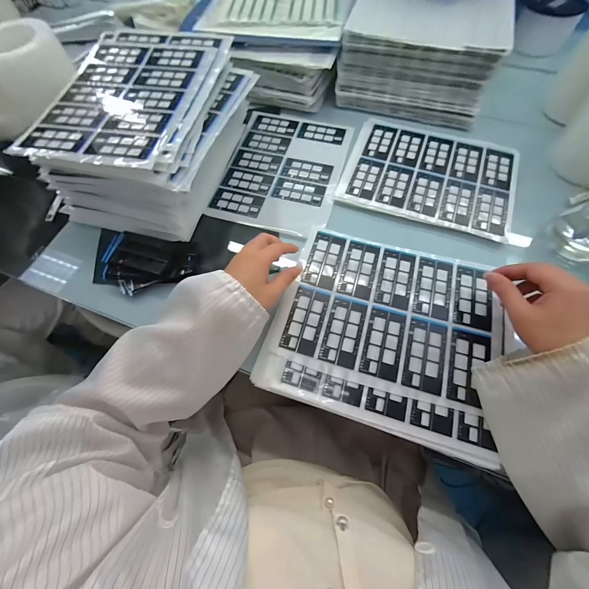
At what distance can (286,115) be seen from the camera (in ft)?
1.82

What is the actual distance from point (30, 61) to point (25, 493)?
0.57 metres

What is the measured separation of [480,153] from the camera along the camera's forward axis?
1.577 feet

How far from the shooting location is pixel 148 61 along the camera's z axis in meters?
0.44

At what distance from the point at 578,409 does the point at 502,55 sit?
523mm

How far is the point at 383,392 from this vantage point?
0.32 metres

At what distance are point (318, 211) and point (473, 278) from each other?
249 millimetres

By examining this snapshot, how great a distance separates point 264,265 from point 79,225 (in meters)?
0.35

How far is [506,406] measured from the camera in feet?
0.92

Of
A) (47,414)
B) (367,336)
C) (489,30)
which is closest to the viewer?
(47,414)

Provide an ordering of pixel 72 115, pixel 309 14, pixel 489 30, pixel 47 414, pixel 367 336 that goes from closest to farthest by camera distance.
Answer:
pixel 47 414 → pixel 367 336 → pixel 72 115 → pixel 489 30 → pixel 309 14

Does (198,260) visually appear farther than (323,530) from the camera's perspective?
Yes

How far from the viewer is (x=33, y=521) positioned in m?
0.19

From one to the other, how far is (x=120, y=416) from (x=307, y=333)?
0.22m

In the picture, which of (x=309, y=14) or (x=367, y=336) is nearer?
(x=367, y=336)

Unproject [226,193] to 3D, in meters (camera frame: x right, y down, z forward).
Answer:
(-0.117, -0.173, 0.473)

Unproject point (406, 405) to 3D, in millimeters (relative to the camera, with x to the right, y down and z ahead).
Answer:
(128, 128, 316)

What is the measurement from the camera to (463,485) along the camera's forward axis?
71.6 centimetres

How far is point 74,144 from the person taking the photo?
0.36m

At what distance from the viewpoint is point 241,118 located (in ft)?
1.70

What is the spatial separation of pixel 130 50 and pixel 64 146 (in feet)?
0.75

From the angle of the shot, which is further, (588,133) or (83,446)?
(588,133)

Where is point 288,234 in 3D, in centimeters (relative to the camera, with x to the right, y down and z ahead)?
(-0.9, -9.8, 44.7)
